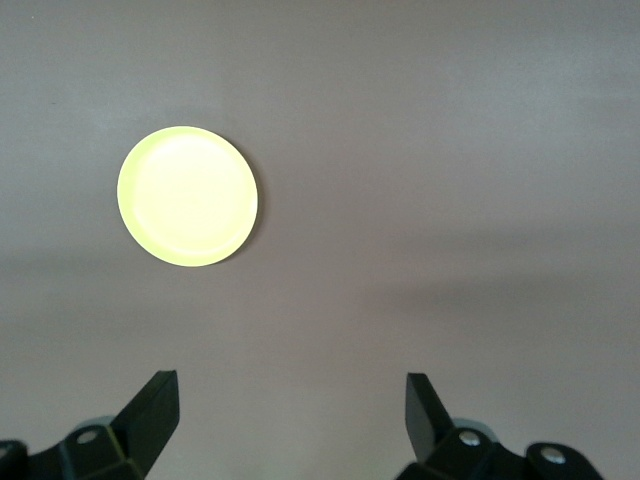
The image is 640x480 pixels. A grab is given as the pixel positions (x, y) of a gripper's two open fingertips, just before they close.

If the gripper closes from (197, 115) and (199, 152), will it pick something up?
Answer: Yes

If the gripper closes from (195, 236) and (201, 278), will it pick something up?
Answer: Yes

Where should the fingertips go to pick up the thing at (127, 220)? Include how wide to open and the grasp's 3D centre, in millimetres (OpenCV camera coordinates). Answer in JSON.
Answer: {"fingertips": [[203, 243], [211, 269]], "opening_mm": 39, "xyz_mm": [-160, 21, 540]}

